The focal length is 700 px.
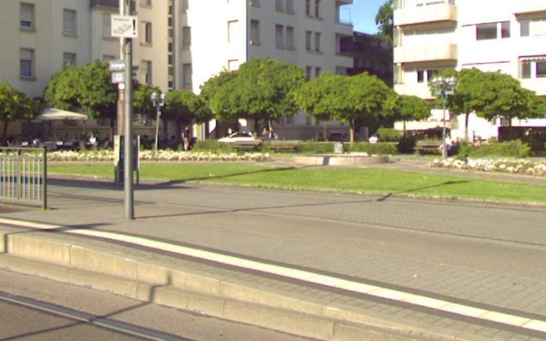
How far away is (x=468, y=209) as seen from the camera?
45.8 feet

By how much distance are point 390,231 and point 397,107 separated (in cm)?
3069

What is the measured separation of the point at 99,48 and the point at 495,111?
30898 mm

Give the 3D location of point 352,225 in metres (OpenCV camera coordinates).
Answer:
(1.11, 0.75, 10.13)

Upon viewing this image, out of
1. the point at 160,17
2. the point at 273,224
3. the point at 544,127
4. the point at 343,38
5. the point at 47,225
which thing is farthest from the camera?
the point at 343,38

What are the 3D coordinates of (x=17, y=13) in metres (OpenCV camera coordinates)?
(-18.46, -11.00, 48.55)

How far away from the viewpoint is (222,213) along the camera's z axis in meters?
11.2

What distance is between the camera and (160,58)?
60625mm

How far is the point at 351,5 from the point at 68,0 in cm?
3184

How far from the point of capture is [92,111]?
156 ft

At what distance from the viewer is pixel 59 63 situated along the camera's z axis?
5170 centimetres

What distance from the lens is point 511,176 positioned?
20528 millimetres

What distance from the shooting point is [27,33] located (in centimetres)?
4918

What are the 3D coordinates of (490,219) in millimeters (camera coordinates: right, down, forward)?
(3495, 756, 11825)

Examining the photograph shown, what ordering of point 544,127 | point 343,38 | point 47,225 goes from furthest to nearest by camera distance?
point 343,38 → point 544,127 → point 47,225

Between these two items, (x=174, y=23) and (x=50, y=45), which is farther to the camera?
(x=174, y=23)

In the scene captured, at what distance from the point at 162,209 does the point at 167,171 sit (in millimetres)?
12209

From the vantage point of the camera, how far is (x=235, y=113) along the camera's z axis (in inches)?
1663

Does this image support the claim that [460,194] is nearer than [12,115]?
Yes

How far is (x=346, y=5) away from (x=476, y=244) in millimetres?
66137

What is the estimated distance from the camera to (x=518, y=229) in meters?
10.6

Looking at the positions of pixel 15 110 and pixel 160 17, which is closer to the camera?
pixel 15 110

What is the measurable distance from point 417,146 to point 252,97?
1125 centimetres
